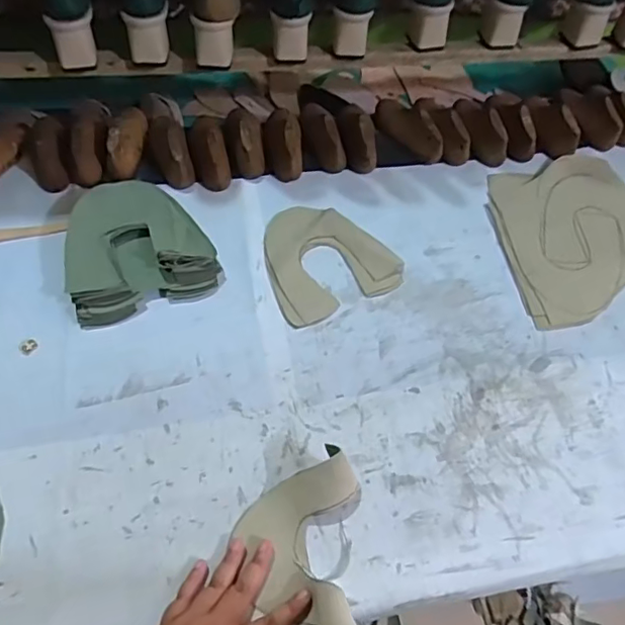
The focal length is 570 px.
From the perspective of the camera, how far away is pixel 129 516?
55.1 cm

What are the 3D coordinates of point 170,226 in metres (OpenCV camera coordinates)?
(-0.176, -0.107, 0.706)

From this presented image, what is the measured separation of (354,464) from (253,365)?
158mm

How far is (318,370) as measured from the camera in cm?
65.2

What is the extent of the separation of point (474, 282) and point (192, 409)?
386 mm

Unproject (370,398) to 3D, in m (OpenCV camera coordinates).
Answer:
(0.065, 0.096, 0.635)

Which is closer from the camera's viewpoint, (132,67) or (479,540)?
(479,540)

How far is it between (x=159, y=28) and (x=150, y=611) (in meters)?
0.678

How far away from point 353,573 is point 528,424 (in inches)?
9.86

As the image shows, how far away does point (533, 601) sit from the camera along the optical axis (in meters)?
1.185

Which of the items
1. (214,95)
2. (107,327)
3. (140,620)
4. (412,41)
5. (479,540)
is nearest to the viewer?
(140,620)

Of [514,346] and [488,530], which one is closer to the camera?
[488,530]

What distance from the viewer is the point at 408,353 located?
2.201 feet

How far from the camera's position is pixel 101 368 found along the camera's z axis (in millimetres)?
638

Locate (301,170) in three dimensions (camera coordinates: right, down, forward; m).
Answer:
(-0.015, -0.205, 0.822)

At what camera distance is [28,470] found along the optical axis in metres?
0.569

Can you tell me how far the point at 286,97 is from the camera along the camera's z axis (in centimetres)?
109.0

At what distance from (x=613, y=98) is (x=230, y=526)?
2.718 feet

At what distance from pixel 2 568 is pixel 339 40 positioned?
737 mm

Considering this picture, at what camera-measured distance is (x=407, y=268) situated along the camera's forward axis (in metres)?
0.737

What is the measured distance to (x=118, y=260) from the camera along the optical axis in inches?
27.11

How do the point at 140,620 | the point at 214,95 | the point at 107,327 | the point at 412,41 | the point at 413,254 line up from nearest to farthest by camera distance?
the point at 140,620, the point at 107,327, the point at 413,254, the point at 412,41, the point at 214,95

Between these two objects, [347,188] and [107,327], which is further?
[347,188]
